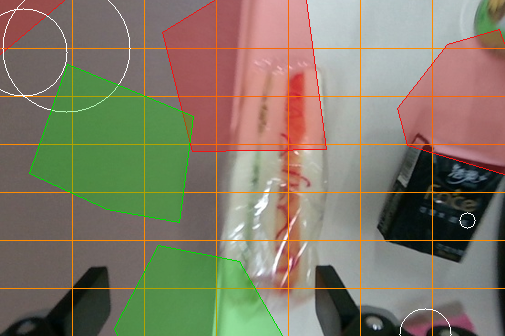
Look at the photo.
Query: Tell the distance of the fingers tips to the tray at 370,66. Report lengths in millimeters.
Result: 166
